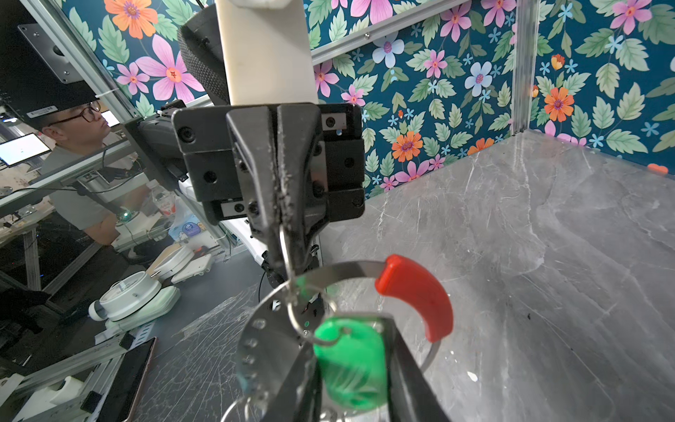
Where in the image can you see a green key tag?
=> (351, 368)
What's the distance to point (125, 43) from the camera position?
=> approximately 20.0 inches
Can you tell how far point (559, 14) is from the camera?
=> approximately 22.6 inches
